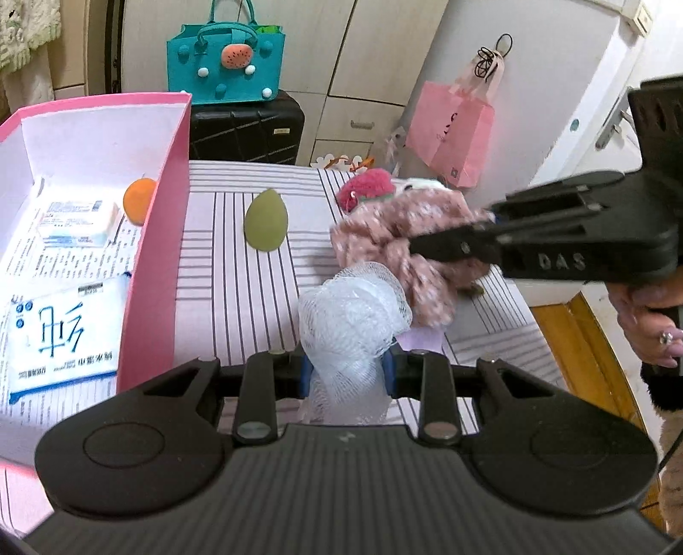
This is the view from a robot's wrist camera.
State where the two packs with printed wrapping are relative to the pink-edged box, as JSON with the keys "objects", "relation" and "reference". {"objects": "two packs with printed wrapping", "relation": "in", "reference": "pink-edged box"}
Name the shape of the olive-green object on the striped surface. Teardrop or egg shape
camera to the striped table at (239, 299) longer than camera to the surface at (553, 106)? no
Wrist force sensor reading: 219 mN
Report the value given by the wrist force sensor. The wrist force sensor reads 219 mN.
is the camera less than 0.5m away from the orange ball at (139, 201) yes
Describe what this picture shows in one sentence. A gripper holds a white mesh bundle over a striped surface with assorted items on it, while a second black gripper labelled DAS, held by a person's hand, reaches in from the right.
